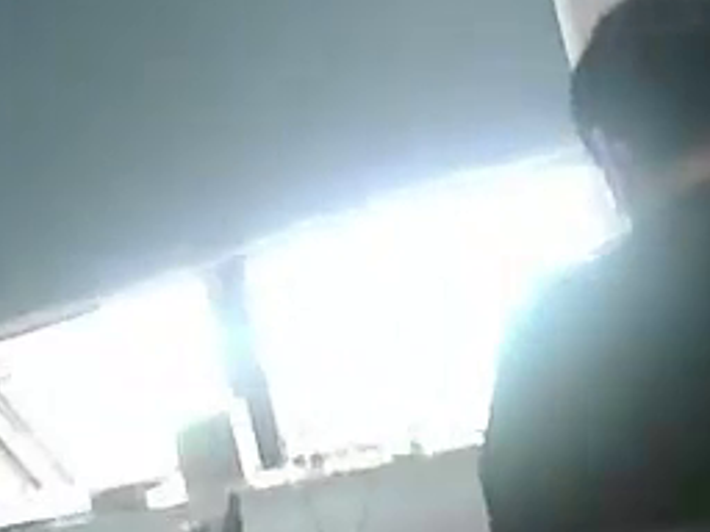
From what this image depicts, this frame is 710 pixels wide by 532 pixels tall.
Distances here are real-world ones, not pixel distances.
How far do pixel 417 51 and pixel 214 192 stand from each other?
1.552 feet

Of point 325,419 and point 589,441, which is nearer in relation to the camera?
point 589,441

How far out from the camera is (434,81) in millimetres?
2088

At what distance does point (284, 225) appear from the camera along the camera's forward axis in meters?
2.248

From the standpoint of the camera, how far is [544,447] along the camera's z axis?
82.4 centimetres

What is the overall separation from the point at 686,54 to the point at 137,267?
1.653 metres

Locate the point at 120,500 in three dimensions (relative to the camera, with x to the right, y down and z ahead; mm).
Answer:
(-475, 476, 2557)

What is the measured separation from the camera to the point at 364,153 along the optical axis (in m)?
2.162

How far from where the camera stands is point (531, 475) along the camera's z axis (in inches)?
32.77

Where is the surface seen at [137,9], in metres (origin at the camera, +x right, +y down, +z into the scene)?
(-0.402, -0.473, 2.381)

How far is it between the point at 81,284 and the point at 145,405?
270 mm

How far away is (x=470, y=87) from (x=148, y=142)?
663mm

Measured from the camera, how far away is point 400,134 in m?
2.127

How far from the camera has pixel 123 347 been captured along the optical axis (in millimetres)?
2516

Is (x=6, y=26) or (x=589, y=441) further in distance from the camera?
(x=6, y=26)

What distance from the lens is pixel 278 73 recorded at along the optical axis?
223.7 cm

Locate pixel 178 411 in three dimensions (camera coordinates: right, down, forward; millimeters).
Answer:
(-343, 284, 2458)

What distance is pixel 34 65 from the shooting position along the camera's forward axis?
8.233ft

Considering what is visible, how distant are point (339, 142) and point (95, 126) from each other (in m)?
0.540

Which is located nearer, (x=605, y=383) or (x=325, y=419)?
(x=605, y=383)

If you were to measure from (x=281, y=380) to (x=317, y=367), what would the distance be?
85mm
